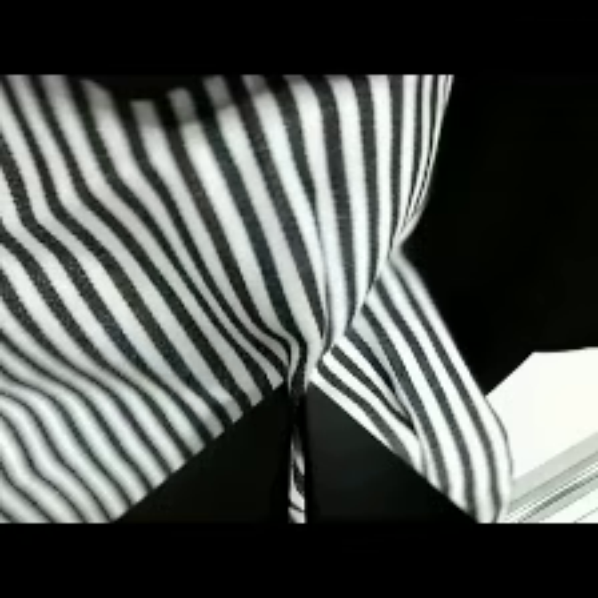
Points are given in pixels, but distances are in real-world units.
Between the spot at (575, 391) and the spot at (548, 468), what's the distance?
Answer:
It's about 1.8 inches.
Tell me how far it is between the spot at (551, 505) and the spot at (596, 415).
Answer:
My estimate is 2.1 inches.
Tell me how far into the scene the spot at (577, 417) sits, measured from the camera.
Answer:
The depth is 12.2 inches.
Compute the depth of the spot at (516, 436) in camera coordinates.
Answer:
Close to 12.1 inches.
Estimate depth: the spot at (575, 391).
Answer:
It's about 11.9 inches away.
